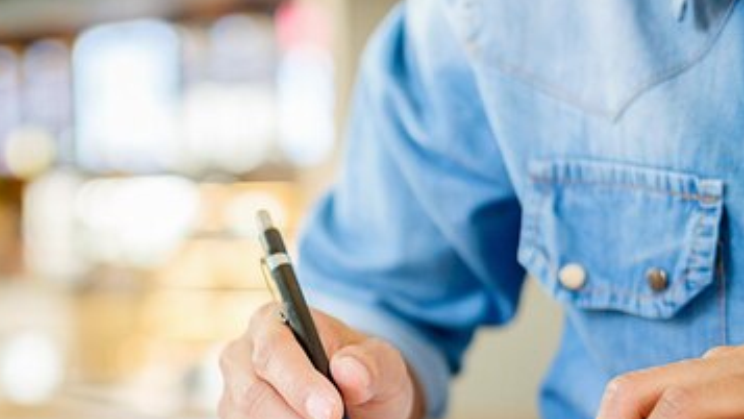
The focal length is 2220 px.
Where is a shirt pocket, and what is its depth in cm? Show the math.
Position in the image: (628, 257)
Edge pixels: (544, 161), (707, 349)
Span in the image = sqrt((707 - 544)^2 + (349 - 161)^2) = 249 px
Actual span ≈ 12.2 cm
Distance = focal length * actual span / span in the image = 2220 * 12.2 / 249 = 108.8 cm
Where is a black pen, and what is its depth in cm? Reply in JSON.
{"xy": [313, 353], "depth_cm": 94.9}
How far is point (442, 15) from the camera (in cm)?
115.0
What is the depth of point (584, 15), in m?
1.075
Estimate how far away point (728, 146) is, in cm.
103.3
